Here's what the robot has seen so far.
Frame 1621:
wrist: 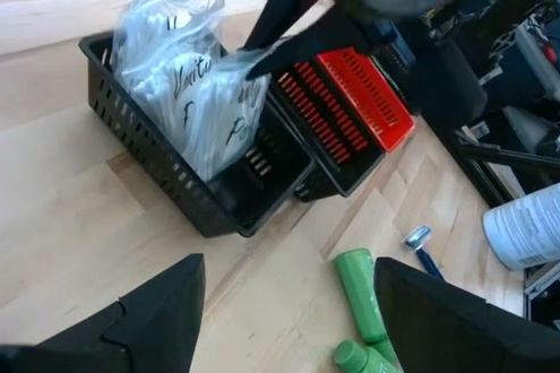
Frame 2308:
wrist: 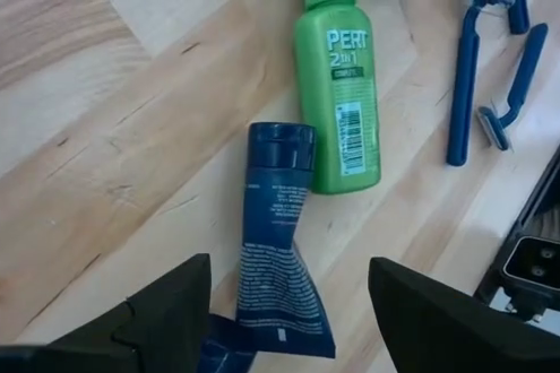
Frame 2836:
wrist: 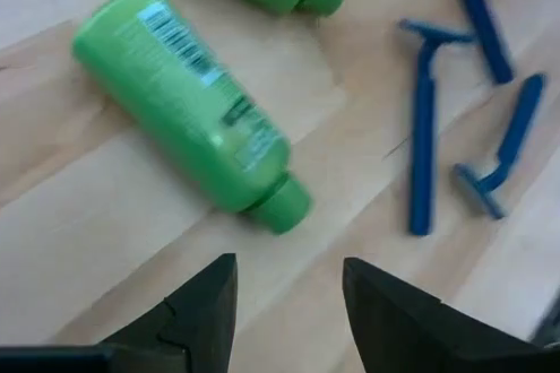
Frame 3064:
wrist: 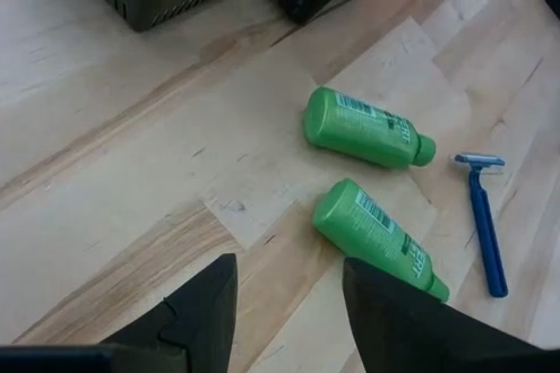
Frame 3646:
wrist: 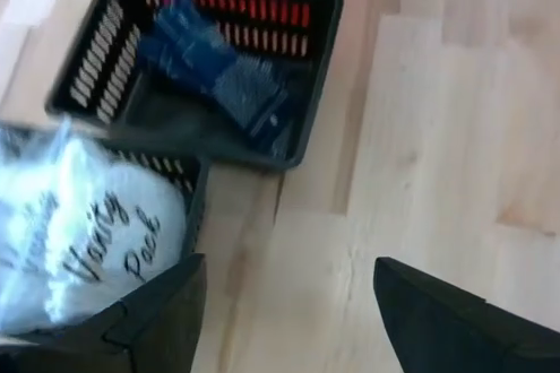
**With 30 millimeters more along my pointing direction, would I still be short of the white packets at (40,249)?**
yes

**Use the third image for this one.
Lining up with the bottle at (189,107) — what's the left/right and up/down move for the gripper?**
left 32 millimeters / up 45 millimeters

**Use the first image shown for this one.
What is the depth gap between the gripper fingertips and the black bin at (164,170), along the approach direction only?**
137 millimeters

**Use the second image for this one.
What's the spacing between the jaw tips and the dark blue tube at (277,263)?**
36 millimeters

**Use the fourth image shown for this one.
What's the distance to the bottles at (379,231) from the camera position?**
213 millimeters

